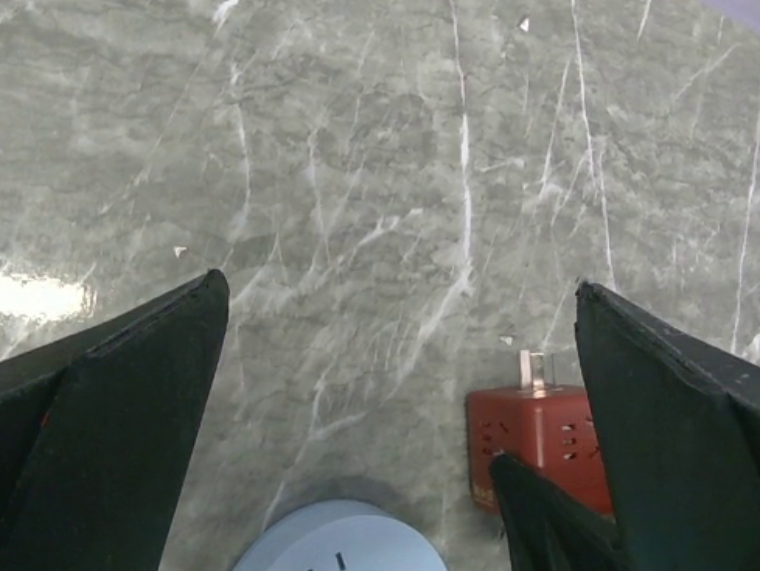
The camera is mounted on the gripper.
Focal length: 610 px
Compute the distance from the fingertips to the round pale blue socket hub at x=341, y=543. Answer: 152 mm from the fingertips.
